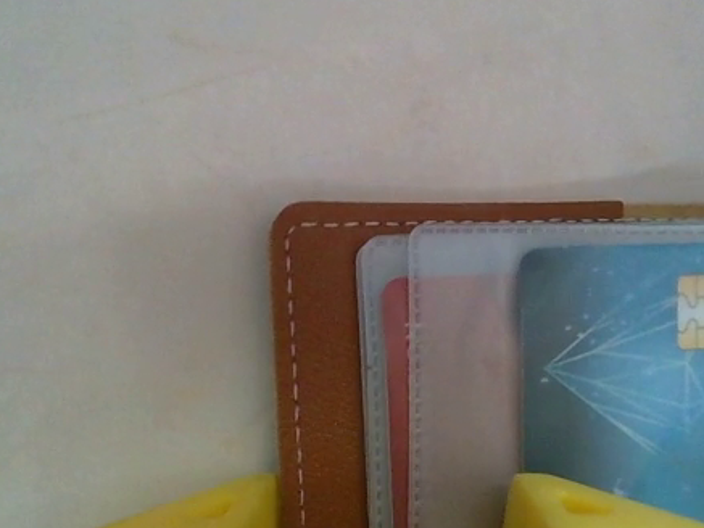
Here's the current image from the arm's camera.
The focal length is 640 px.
pixel 603,388 distance from lens ... 0.09 m
pixel 411,18 depth value ... 0.10 m
pixel 516,470 depth (from camera) ... 0.09 m
lens-to-pixel 563,366 distance ... 0.09 m
